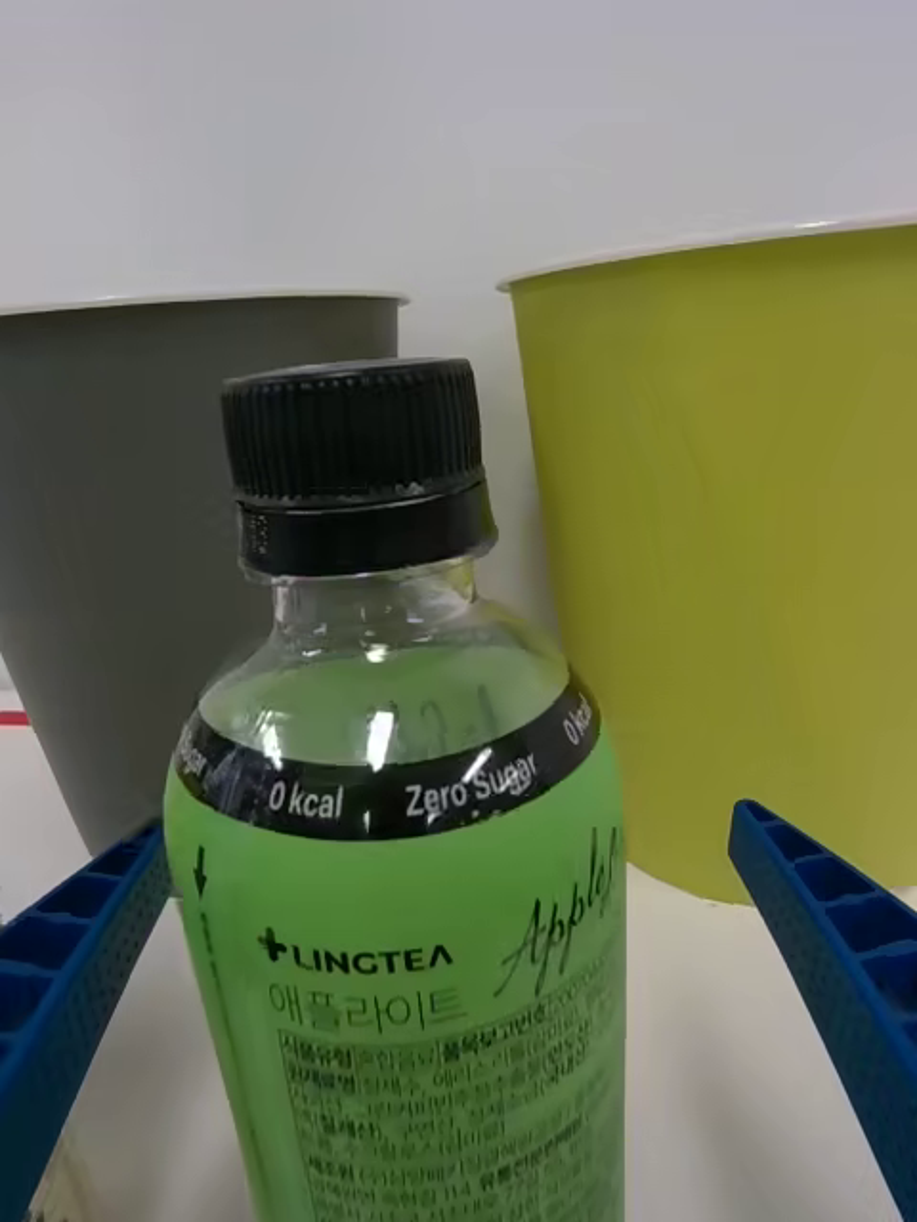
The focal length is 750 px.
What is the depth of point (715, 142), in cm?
32.9
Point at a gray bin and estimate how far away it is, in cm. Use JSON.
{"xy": [134, 518], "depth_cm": 23.4}
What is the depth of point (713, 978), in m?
0.250
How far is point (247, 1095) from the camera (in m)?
0.095
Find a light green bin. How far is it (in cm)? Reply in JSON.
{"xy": [767, 537], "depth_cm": 22.1}
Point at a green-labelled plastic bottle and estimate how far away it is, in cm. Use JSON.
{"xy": [409, 879], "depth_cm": 7.7}
